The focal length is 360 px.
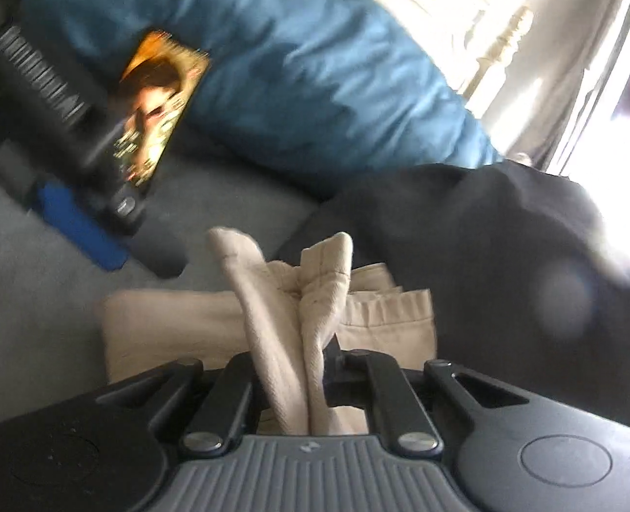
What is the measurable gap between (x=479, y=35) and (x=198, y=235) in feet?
4.18

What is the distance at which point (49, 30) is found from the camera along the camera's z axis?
9.18 inches

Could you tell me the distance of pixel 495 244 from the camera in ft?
0.85

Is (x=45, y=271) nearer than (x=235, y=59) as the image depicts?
Yes

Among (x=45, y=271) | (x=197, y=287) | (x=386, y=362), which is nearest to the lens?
(x=386, y=362)

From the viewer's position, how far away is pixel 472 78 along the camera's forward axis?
45.98 inches

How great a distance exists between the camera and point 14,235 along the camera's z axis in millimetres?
185

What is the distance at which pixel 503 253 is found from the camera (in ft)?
0.83

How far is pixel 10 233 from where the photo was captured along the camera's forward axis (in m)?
0.18

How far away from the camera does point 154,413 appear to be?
0.208ft

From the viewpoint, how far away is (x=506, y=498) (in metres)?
0.04

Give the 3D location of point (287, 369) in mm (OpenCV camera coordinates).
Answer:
(-7, 30, 92)

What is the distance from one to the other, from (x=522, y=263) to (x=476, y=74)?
123.2 cm

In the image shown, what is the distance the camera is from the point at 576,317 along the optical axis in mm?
217

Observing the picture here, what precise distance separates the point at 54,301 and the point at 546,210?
14.11 inches

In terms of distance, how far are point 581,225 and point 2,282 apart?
42.1cm

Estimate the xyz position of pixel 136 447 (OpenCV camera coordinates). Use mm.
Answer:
(-31, 33, 52)

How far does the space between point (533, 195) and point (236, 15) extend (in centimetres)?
33.5

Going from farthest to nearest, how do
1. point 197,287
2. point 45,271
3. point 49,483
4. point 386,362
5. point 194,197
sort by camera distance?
point 194,197, point 197,287, point 45,271, point 386,362, point 49,483

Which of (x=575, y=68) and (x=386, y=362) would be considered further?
(x=575, y=68)

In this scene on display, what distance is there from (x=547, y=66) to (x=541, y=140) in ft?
1.17

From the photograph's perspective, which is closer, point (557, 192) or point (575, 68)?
point (557, 192)

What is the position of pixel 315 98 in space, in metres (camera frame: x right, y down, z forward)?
(0.001, -0.184, 0.400)
